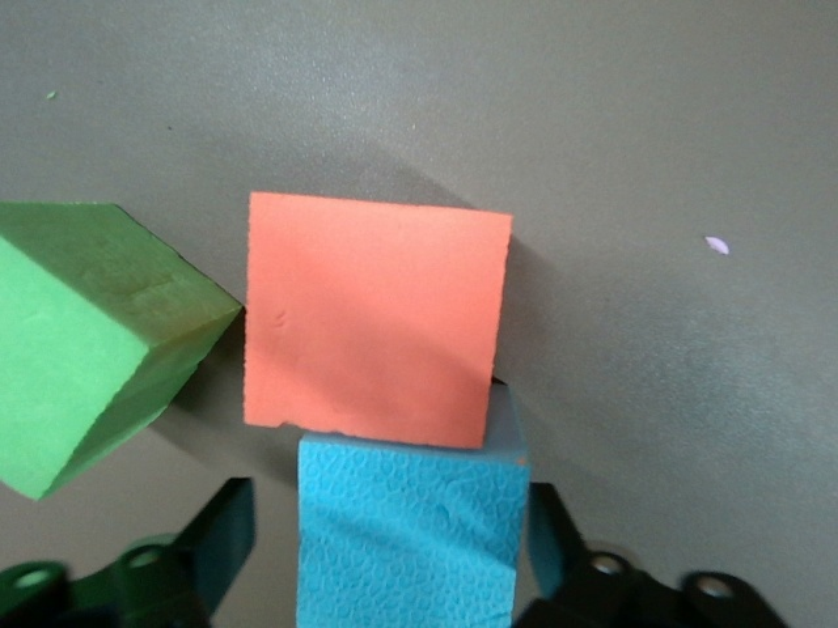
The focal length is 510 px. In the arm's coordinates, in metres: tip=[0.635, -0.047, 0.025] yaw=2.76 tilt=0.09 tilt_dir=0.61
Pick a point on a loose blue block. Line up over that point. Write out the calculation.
Loose blue block: at (413, 529)
Spot straight below the gripper: (391, 511)
Offset right in the image ≈ 0.009 m
Offset up in the image ≈ 0.012 m (measured in the arm's xy plane; from this camera angle, the point appears below the landing spot)
Image right, in the arm's axes = (cos(yaw), sin(yaw)) = (cos(2.76), sin(2.76)) = (-0.928, 0.372)
Image up, in the arm's axes = (-sin(yaw), cos(yaw)) = (-0.372, -0.928)
Move = offset right × image right + offset up × image up = 0.009 × (-0.928, 0.372) + 0.012 × (-0.372, -0.928) = (-0.013, -0.008) m
Goal = tip + move = (0.635, -0.047) + (-0.013, -0.008) = (0.622, -0.055) m
Length of the move = √((-0.013)² + (-0.008)²) = 0.015 m
Lined up already (within 0.02 m)? 0.015 < 0.02, so yes
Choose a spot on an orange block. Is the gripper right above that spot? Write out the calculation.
Orange block: at (372, 319)
Spot straight below the gripper: (391, 511)
Offset right in the image ≈ 0.001 m
Offset up in the image ≈ 0.068 m
Image right, in the arm's axes = (cos(yaw), sin(yaw)) = (cos(2.76), sin(2.76)) = (-0.928, 0.372)
Image up, in the arm's axes = (-sin(yaw), cos(yaw)) = (-0.372, -0.928)
Move = offset right × image right + offset up × image up = 0.001 × (-0.928, 0.372) + 0.068 × (-0.372, -0.928) = (-0.026, -0.063) m
Goal = tip + move = (0.635, -0.047) + (-0.026, -0.063) = (0.609, -0.110) m
Length of the move = √((-0.026)² + (-0.063)²) = 0.068 m
Lined up (within 0.02 m)? 0.068 ≥ 0.02, so no
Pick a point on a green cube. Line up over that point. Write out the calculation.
Green cube: at (93, 339)
Spot straight below the gripper: (391, 511)
Offset right in the image ≈ -0.071 m
Offset up in the image ≈ 0.064 m
Image right, in the arm's axes = (cos(yaw), sin(yaw)) = (cos(2.76), sin(2.76)) = (-0.928, 0.372)
Image up, in the arm's axes = (-sin(yaw), cos(yaw)) = (-0.372, -0.928)
Move = offset right × image right + offset up × image up = -0.071 × (-0.928, 0.372) + 0.064 × (-0.372, -0.928) = (0.042, -0.086) m
Goal = tip + move = (0.635, -0.047) + (0.042, -0.086) = (0.677, -0.133) m
Length of the move = √(0.042² + (-0.086)²) = 0.096 m
Lined up already (within 0.02 m)? 0.096 ≥ 0.02, so no
